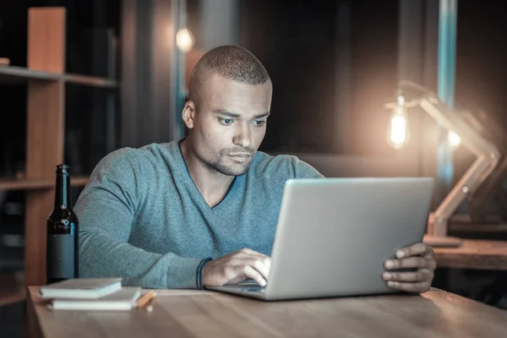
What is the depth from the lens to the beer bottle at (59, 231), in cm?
280.2
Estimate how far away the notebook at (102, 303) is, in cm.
257.8
